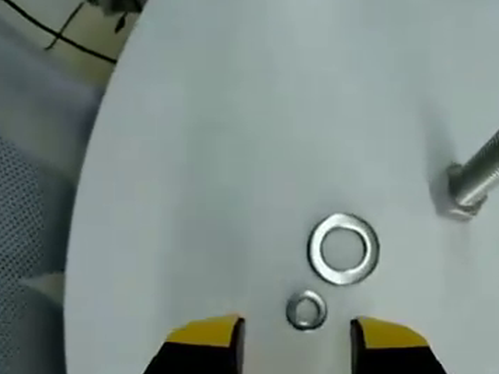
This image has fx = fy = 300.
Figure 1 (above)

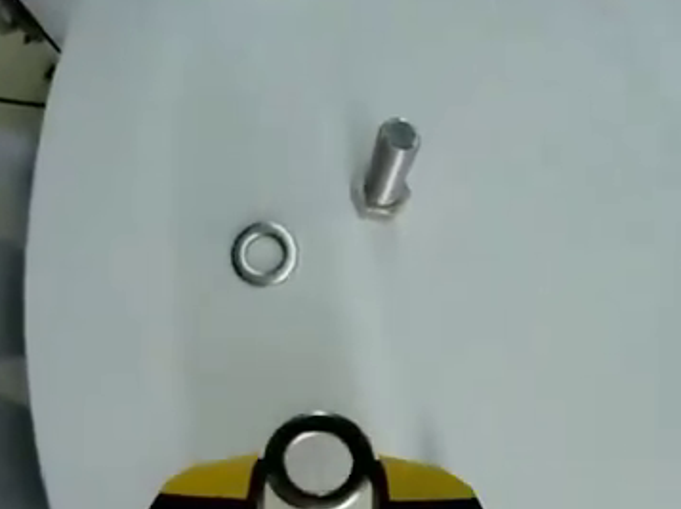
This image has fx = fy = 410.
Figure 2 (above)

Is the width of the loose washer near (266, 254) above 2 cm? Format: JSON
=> {"value": true}
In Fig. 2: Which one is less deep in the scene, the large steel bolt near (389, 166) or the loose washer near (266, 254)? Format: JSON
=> {"value": "large steel bolt"}
